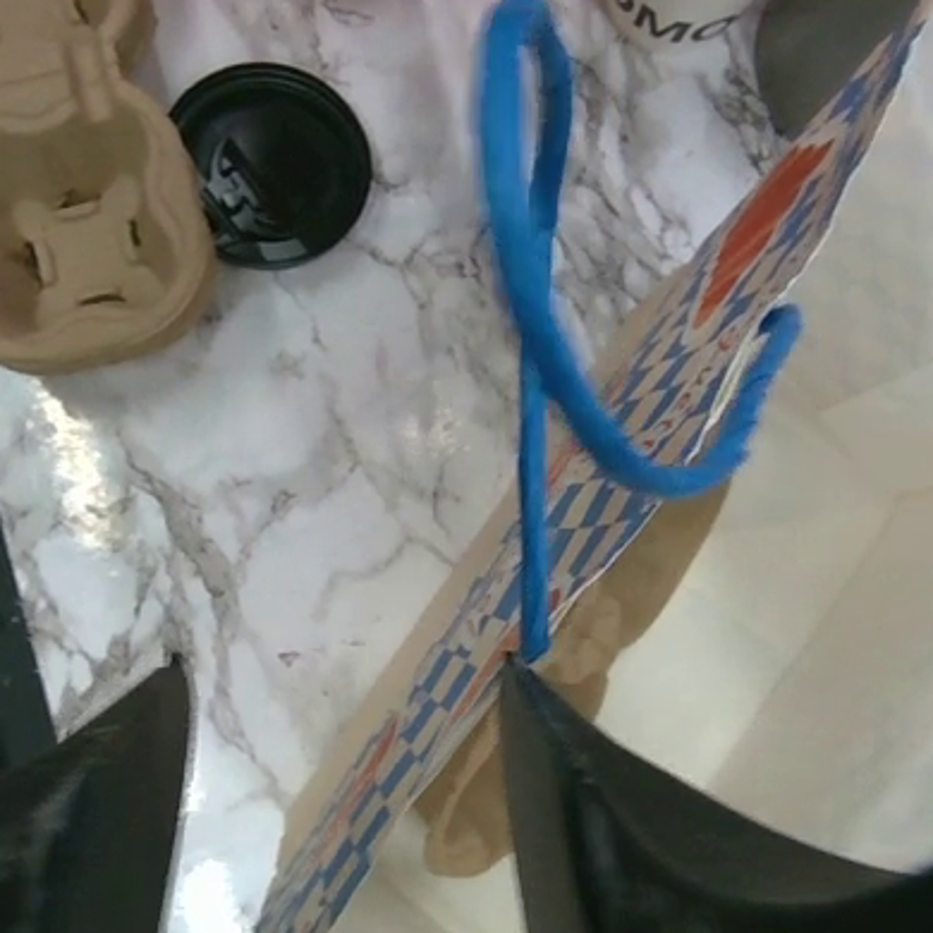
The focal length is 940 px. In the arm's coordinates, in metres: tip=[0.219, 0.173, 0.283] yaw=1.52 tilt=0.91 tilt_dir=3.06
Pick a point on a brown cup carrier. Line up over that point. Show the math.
Brown cup carrier: pixel (65, 228)
Going straight down, the gripper lands at: (349, 634)
Gap right in the picture ≈ -0.119 m
Gap up in the picture ≈ 0.176 m
Picture right, in the arm's axes = (cos(yaw), sin(yaw)) = (cos(1.52), sin(1.52)) = (0.051, 0.999)
Picture up, in the arm's axes = (-sin(yaw), cos(yaw)) = (-0.999, 0.051)
Move = gap right * picture right + gap up * picture up = -0.119 * (0.051, 0.999) + 0.176 * (-0.999, 0.051) = (-0.182, -0.110) m
New position = tip + move = (0.219, 0.173) + (-0.182, -0.110) = (0.037, 0.063) m
Length of the move = sqrt((-0.182)^2 + (-0.110)^2) = 0.213 m
Lined up to begin with (within 0.02 m)? 0.213 >= 0.02, so no
